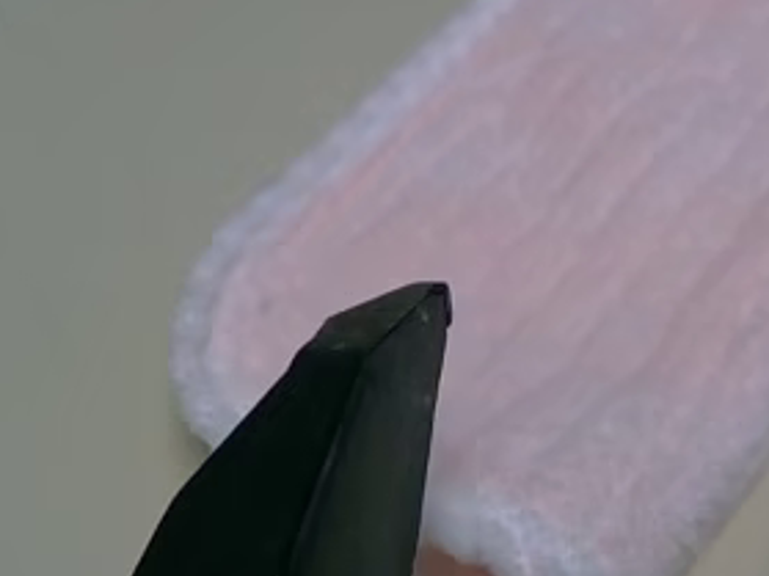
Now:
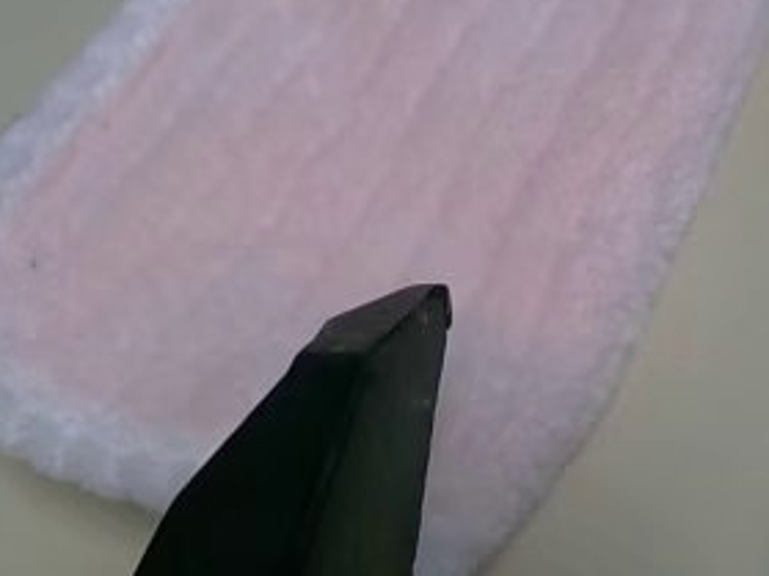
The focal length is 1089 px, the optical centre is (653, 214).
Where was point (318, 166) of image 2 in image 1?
[518, 250]
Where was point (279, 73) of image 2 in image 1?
[490, 171]
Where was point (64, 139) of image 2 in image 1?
[302, 209]
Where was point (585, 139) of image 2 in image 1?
[759, 249]
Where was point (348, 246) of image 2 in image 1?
[540, 318]
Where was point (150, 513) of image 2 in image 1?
hidden
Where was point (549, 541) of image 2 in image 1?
out of view
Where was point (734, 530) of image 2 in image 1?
out of view
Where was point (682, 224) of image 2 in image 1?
out of view
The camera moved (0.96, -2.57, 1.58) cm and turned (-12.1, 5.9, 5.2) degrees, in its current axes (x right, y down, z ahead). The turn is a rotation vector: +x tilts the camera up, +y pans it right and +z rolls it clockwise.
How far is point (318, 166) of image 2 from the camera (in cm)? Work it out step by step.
Match in image 1: (518, 250)
Lens distortion: small
With the camera's turn undone = (518, 250) rotated by (12.1, -5.9, -5.2) degrees = (392, 34)
Shift in y = 34 - 166 = -132 px
Pixels from centre = 34 - 214 = -180 px
Depth = (focal length * move down - pixels from centre * move ahead) / shift = (1089 * (-2.57) - (-180) * 1.58) / (-132) = (-2798.73 - (-284.4)) / (-132) = -2514.33 / (-132) = 19.0 cm
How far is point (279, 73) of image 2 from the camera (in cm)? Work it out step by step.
Match in image 1: (490, 171)
Lens distortion: small
With the camera's turn undone = (490, 171) rotated by (12.1, -5.9, -5.2) degrees = (352, -47)
Shift in y = -47 - 73 = -120 px
Pixels from centre = -47 - 214 = -261 px
Depth = (focal length * move down - pixels from centre * move ahead) / shift = (1089 * (-2.57) - (-261) * 1.58) / (-120) = (-2798.73 - (-412.38)) / (-120) = -2386.35 / (-120) = 19.9 cm
